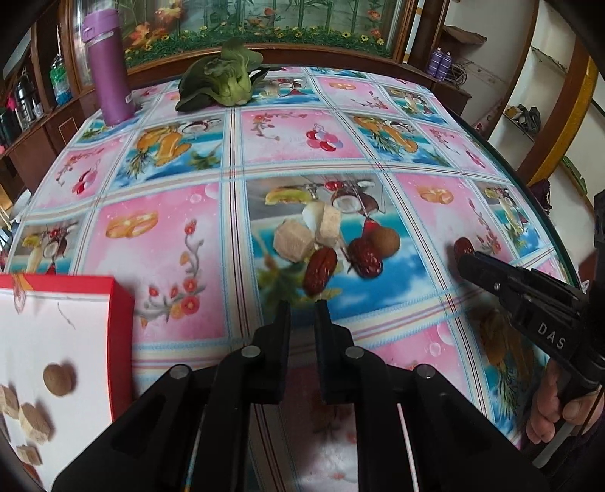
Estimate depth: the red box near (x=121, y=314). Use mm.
99 mm
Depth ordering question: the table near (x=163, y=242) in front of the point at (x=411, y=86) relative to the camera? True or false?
true
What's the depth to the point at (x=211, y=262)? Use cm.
14.2 cm
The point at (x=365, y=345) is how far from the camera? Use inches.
4.8 in
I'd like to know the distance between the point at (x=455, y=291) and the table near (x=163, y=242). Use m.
0.221 m
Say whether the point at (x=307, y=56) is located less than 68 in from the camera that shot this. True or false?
true
